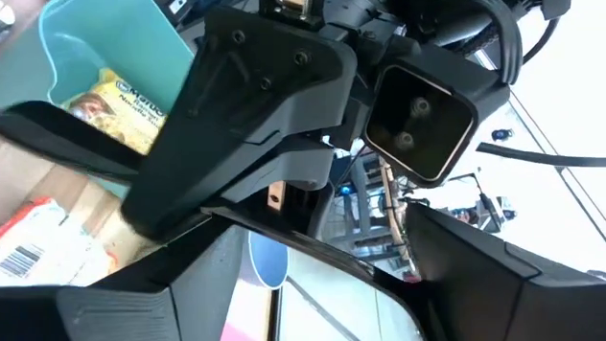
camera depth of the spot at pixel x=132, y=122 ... 39.3 centimeters
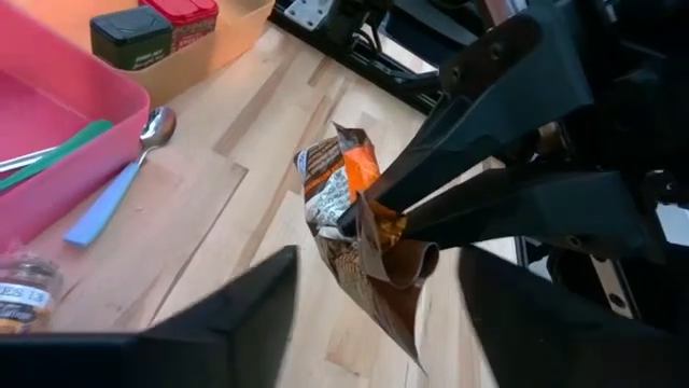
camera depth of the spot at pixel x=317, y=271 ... 32.7 centimeters
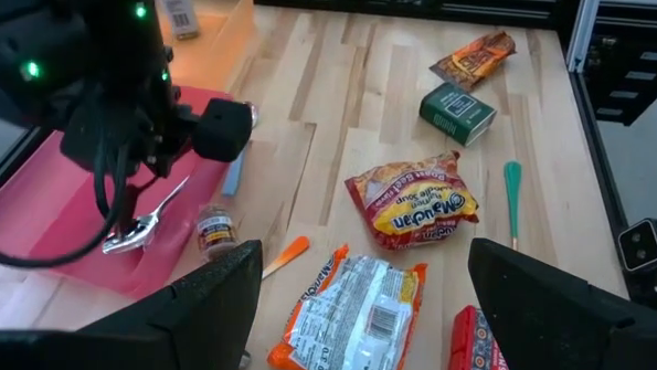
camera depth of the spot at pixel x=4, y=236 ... 38.9 centimeters
